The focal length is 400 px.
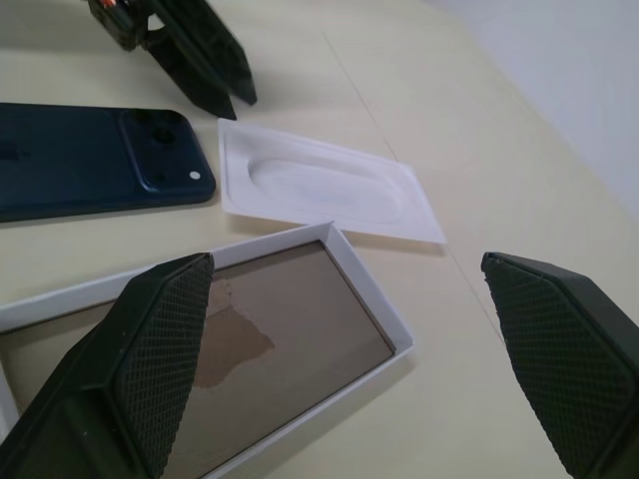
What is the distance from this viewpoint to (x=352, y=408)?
180mm

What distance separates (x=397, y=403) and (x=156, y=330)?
15.4cm

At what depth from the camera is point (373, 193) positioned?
11.62 inches

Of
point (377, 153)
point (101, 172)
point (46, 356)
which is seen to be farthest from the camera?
point (377, 153)

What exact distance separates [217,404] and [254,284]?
6.4 cm

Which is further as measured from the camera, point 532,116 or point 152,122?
point 532,116

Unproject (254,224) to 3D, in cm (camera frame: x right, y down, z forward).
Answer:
(-3.5, -0.9, 23.4)

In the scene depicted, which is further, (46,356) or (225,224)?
(225,224)

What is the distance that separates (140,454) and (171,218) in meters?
0.166

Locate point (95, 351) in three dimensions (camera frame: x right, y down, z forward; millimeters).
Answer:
(-34, 17, 61)

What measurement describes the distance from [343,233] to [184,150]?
112mm

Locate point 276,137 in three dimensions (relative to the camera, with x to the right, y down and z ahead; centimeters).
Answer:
(-2.7, -7.3, 28.2)

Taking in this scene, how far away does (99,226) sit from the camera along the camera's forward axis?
0.639 ft

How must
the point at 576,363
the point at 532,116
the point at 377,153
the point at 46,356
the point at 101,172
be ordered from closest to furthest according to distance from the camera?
the point at 576,363
the point at 46,356
the point at 101,172
the point at 377,153
the point at 532,116

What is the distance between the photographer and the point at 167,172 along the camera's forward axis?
224 millimetres

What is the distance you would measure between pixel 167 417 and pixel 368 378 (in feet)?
0.433

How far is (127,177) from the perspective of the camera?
212 millimetres

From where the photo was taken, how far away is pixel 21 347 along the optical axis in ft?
0.486

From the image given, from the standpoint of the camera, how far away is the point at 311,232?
235mm

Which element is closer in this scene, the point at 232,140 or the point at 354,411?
the point at 354,411

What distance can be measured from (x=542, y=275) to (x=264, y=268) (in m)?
0.155

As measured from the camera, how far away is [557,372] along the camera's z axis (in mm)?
71

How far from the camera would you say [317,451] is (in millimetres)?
161
